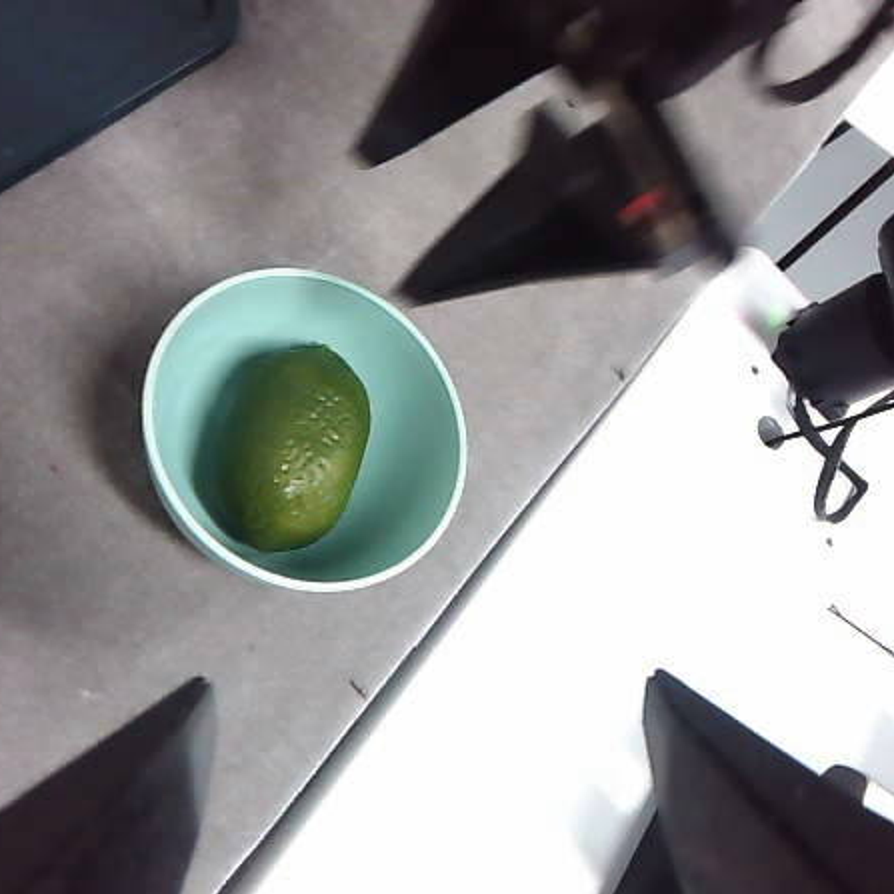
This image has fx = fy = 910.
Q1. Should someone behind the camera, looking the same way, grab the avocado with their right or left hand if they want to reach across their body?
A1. right

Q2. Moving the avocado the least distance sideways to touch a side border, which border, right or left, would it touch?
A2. left

